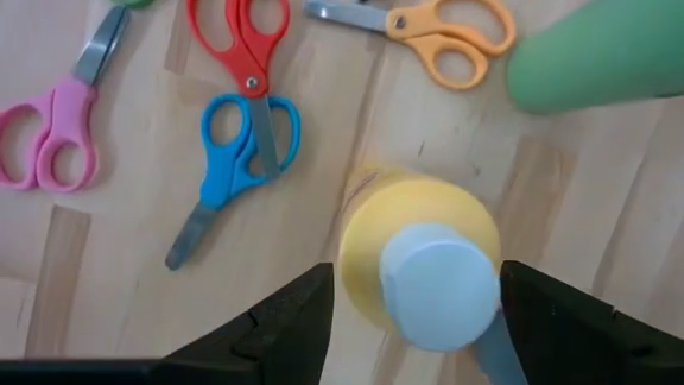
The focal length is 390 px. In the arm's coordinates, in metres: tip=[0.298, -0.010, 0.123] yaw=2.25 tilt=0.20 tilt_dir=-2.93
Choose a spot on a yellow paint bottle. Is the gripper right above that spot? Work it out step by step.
Yellow paint bottle: at (418, 272)
Going straight down, the gripper lands at: (419, 277)
Offset right in the picture: about -0.004 m
Offset up in the picture: about 0.008 m
Picture right, in the arm's axes = (cos(yaw), sin(yaw)) = (cos(2.25), sin(2.25)) = (-0.628, 0.778)
Picture up, in the arm's axes = (-sin(yaw), cos(yaw)) = (-0.778, -0.628)
Move = offset right * picture right + offset up * picture up = -0.004 * (-0.628, 0.778) + 0.008 * (-0.778, -0.628) = (-0.004, -0.008) m
Target = tip + move = (0.298, -0.010) + (-0.004, -0.008) = (0.294, -0.018) m
Length of the move = sqrt((-0.004)^2 + (-0.008)^2) = 0.009 m
Lined up (within 0.02 m)? 0.009 < 0.02, so yes
